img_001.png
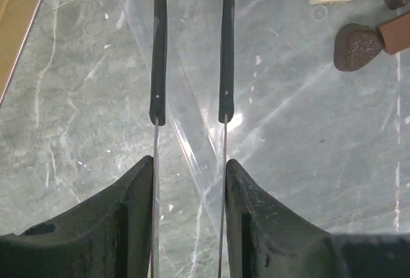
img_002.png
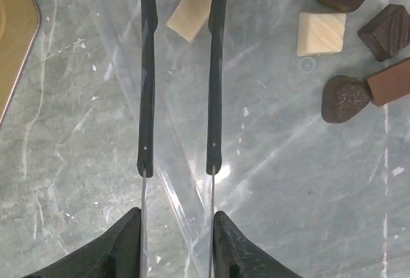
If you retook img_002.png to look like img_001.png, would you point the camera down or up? down
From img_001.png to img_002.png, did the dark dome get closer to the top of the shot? no
